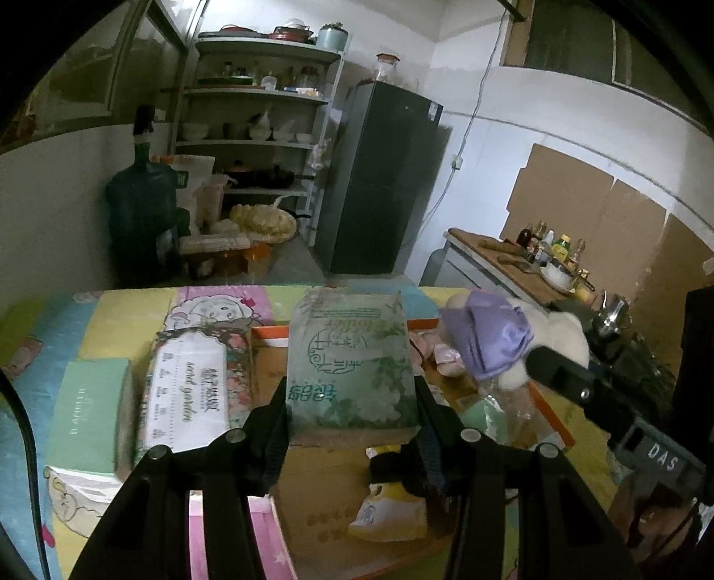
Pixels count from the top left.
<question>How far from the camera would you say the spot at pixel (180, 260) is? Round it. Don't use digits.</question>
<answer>Seventy-nine centimetres</answer>
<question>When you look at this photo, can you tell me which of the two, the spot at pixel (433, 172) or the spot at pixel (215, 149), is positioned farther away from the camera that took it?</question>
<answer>The spot at pixel (433, 172)</answer>
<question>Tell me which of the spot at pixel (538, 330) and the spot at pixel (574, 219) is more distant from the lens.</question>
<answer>The spot at pixel (574, 219)</answer>
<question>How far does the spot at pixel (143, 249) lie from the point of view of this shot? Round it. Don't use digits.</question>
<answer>Sixty-eight centimetres</answer>
